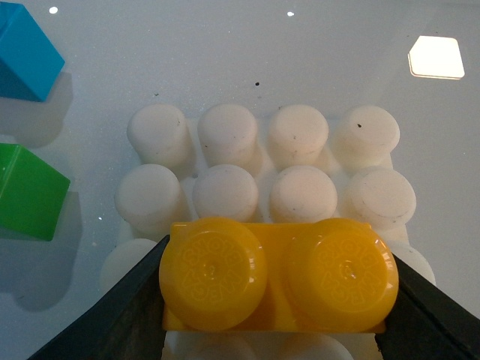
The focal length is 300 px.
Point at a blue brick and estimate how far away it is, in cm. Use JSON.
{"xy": [26, 52], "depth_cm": 15.6}
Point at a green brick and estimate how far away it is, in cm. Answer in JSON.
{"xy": [26, 191], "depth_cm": 12.3}
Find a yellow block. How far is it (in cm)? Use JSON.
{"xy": [277, 274], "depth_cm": 8.0}
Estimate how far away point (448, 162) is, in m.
0.153
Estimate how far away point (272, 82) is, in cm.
17.3
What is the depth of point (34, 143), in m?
0.161
